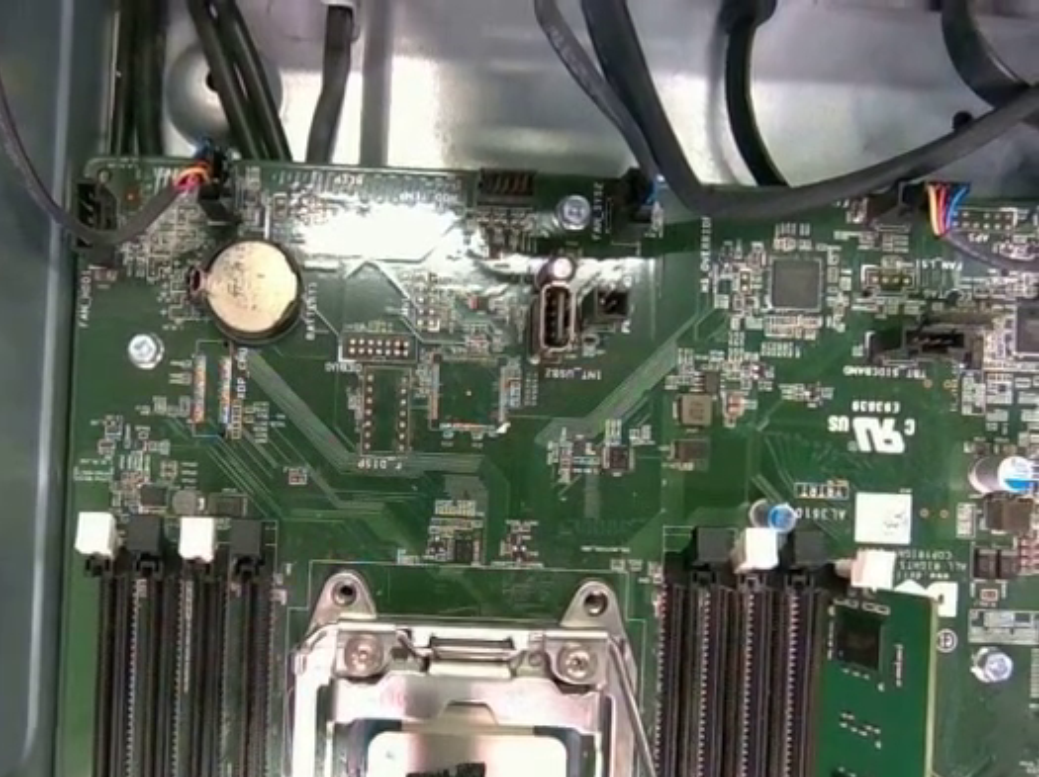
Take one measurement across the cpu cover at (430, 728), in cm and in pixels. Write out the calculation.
Actual size: about 7.8 cm
Opposite edges: (292, 724), (644, 736)
Apparent size = sqrt((644 - 292)^2 + (736 - 724)^2) = 352 px
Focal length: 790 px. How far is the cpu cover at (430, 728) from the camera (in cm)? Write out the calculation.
Depth = focal length * actual size / apparent size = 790 * 7.8 / 352 = 17.5 cm
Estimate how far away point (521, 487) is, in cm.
17.6
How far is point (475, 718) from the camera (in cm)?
16.8
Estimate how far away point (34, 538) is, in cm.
16.5
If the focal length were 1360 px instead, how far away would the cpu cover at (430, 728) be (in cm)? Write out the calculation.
Depth = focal length * actual size / apparent size = 1360 * 7.8 / 352 = 30.1 cm
